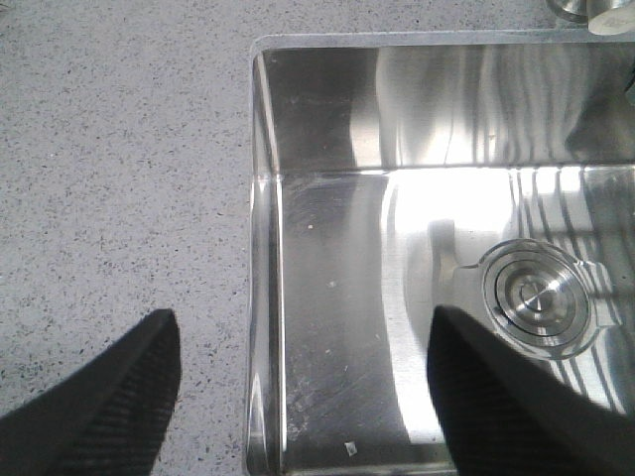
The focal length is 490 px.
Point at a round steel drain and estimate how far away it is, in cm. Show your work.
Position in the image: (537, 299)
Edge pixels: (536, 242), (536, 345)
Size in pixels = 345 − 242 = 103 px
True size ≈ 11.7 cm
Depth = focal length × true size ÷ size in pixels = 490 × 11.7 ÷ 103 = 55.7 cm
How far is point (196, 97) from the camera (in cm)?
38.7
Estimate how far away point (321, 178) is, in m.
0.58
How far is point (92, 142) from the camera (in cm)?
36.5
